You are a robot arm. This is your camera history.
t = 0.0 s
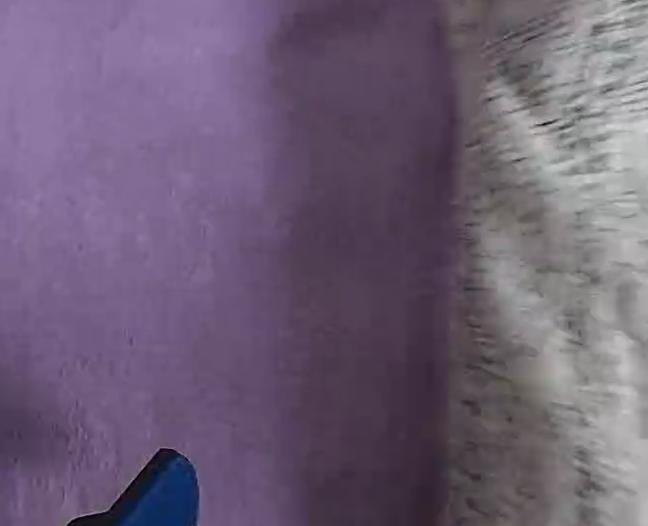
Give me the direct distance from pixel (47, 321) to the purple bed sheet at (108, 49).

about 3.4 inches

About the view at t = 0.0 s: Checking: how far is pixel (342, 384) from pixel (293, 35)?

about 4.5 inches

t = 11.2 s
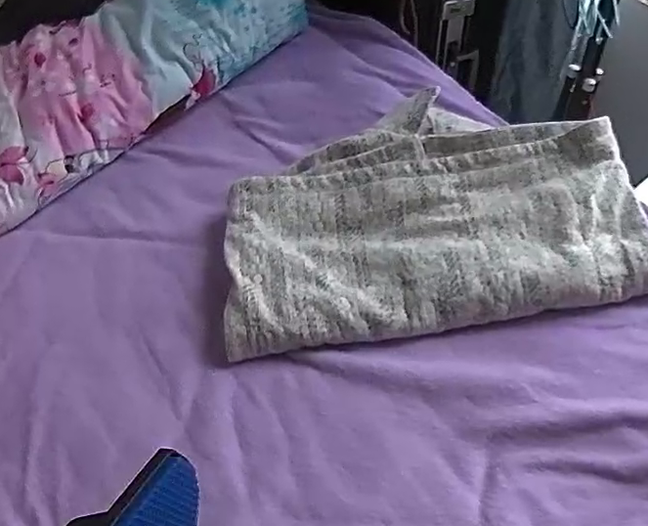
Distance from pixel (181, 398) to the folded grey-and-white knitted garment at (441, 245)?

about 14.7 inches

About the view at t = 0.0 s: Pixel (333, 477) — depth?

about 6.0 inches

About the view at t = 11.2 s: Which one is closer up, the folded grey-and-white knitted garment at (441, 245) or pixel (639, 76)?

the folded grey-and-white knitted garment at (441, 245)

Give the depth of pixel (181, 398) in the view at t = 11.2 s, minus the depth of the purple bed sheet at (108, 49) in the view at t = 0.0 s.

21.0 inches

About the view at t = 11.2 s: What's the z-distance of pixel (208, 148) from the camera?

about 39.0 inches

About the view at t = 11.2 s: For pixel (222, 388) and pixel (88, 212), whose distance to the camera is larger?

pixel (88, 212)

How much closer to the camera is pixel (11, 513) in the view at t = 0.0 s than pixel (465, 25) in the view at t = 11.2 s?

42.9 inches

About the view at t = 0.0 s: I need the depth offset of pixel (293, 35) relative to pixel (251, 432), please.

about 1.7 inches

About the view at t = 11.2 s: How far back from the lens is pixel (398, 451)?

about 25.2 inches

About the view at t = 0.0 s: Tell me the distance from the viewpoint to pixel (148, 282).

about 6.2 inches

